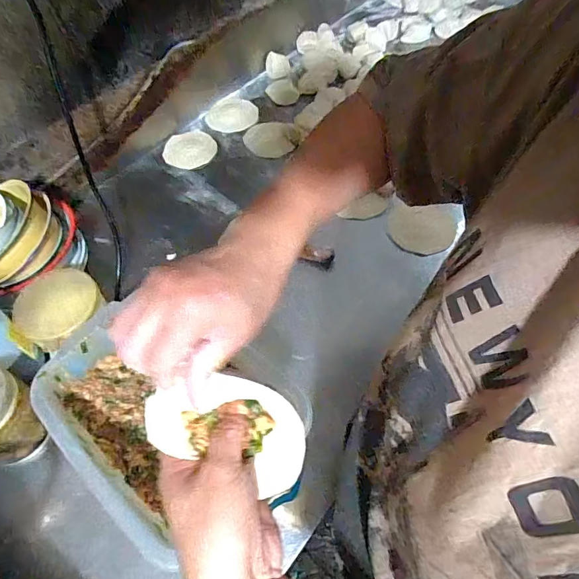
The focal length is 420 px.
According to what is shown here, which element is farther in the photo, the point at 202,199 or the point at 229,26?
the point at 229,26

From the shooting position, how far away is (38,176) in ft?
2.478

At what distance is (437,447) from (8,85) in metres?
0.780

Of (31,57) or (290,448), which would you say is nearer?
(290,448)

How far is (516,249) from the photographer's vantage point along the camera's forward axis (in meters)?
0.233

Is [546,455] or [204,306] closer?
[546,455]

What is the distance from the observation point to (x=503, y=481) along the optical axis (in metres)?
0.201

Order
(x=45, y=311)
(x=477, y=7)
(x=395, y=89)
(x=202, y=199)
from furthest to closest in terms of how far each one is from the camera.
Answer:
1. (x=477, y=7)
2. (x=202, y=199)
3. (x=45, y=311)
4. (x=395, y=89)

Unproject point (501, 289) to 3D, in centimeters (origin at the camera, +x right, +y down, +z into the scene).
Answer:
(11.5, 0.0, 23.3)

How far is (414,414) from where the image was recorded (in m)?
0.266

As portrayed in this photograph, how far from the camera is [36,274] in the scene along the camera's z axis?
0.647 m

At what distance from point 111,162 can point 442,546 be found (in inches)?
32.67

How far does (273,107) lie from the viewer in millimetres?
974

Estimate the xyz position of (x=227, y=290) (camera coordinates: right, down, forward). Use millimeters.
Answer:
(-38, 0, 252)

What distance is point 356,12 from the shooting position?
119.7 cm

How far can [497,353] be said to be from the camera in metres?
0.232

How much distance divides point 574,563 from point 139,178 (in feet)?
2.879

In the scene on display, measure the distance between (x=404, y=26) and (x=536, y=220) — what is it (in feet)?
3.623

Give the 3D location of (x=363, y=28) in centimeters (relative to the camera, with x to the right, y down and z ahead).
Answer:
(19.5, -69.4, 112.6)

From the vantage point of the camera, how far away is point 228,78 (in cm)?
99.2

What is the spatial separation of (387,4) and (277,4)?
0.408 m

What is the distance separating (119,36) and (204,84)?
0.241 m

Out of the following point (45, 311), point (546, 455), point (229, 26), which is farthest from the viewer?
point (229, 26)
